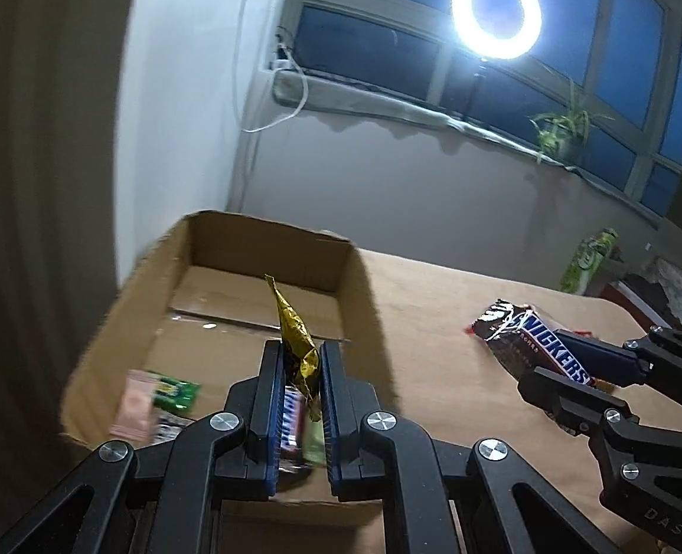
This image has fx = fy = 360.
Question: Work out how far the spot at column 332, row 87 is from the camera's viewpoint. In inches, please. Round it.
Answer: Around 29 in.

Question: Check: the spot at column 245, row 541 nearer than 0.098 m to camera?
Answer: No.

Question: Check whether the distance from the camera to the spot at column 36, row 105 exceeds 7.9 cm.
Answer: Yes.

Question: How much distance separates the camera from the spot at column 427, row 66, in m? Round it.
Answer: Its depth is about 1.38 m.

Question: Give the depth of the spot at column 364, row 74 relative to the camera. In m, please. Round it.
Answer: I'd estimate 1.38 m.

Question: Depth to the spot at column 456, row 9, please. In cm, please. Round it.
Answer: The depth is 71 cm.

